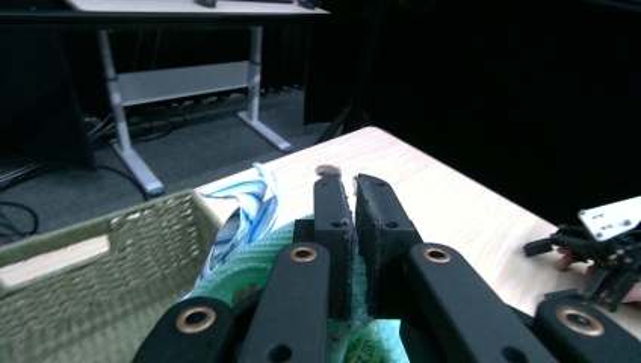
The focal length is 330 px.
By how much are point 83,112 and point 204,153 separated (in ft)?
2.097

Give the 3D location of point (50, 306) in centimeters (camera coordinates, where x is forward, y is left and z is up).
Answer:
(31.6, 26.2, -12.1)

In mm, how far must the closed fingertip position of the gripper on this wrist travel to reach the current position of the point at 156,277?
356

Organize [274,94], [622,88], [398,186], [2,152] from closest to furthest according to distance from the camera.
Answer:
1. [398,186]
2. [622,88]
3. [2,152]
4. [274,94]

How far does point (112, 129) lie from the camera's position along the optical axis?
173.7 centimetres

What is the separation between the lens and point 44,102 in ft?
3.708

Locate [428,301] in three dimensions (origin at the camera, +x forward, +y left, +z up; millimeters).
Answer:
(61, -20, -22)

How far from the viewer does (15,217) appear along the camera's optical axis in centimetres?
124.8

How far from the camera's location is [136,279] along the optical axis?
1.210 ft

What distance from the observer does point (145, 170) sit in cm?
151.7

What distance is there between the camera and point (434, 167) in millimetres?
711

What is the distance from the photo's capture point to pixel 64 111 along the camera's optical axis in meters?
1.140

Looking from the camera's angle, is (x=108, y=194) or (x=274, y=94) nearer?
(x=108, y=194)

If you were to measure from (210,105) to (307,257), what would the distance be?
2349mm

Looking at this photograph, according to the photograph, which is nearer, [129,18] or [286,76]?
[129,18]

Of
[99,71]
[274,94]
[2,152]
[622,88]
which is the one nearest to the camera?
[622,88]

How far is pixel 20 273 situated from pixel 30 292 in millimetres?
79

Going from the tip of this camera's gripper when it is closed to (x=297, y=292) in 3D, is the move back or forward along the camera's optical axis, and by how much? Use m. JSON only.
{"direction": "back", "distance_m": 0.054}

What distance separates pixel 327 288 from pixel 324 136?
1.753 m

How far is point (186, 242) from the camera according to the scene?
1.274ft

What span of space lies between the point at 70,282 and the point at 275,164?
1.216 ft

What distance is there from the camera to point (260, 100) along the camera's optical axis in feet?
7.929

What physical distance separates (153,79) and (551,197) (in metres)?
1.802

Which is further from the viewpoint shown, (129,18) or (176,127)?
(176,127)

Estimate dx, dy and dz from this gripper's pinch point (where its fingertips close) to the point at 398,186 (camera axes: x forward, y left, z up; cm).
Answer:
(51.7, -13.9, -0.2)

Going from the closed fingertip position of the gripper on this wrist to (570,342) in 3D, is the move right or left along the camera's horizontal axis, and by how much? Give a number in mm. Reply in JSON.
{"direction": "right", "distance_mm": 30}

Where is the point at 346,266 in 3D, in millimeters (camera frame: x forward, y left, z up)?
(80, -6, -21)
